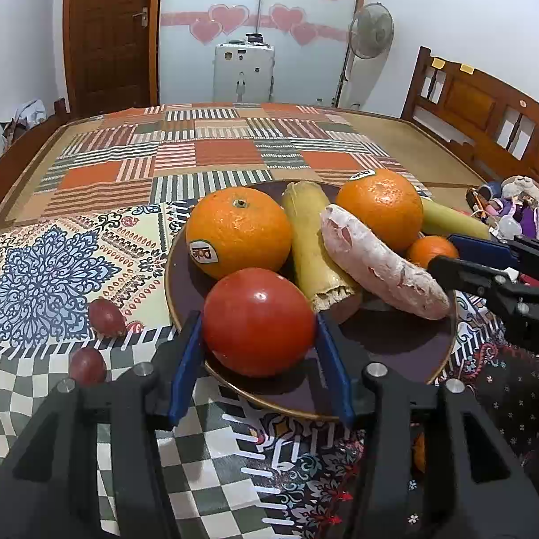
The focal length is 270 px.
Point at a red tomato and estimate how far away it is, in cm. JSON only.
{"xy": [257, 319], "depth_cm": 9.7}
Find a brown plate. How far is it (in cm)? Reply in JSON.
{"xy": [412, 345], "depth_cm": 13.8}
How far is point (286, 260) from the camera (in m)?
0.171
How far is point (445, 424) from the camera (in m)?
0.048
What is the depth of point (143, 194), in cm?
56.4
